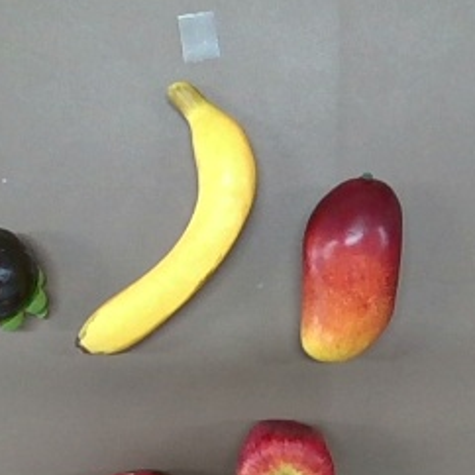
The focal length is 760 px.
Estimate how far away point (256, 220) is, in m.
0.521
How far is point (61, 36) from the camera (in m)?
0.499
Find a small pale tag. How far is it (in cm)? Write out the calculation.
Pixel: (197, 40)
Edges: (195, 12), (202, 58)
Apparent size = √((202 - 195)² + (58 - 12)²) = 47 px
True size ≈ 3.0 cm
Distance from the camera = focal length · true size / apparent size = 760 · 3.0 / 47 = 48.5 cm
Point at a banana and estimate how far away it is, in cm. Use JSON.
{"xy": [220, 207], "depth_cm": 48.7}
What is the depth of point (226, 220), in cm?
48.8
